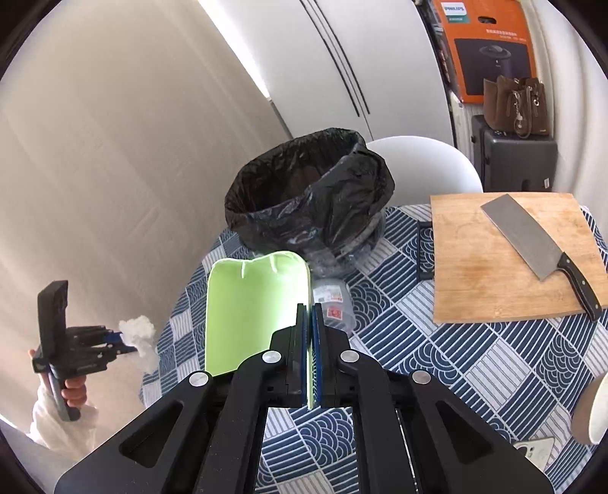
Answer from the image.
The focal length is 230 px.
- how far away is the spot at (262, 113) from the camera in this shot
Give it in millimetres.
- 1169 mm.
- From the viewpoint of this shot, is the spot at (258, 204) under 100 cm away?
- Yep.
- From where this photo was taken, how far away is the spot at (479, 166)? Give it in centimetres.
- 80.1 cm.
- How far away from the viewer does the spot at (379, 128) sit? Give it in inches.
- 46.4 in.
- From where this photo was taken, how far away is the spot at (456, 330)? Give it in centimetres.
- 25.3 cm.
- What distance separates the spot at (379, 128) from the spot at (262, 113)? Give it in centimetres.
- 68.7 cm.
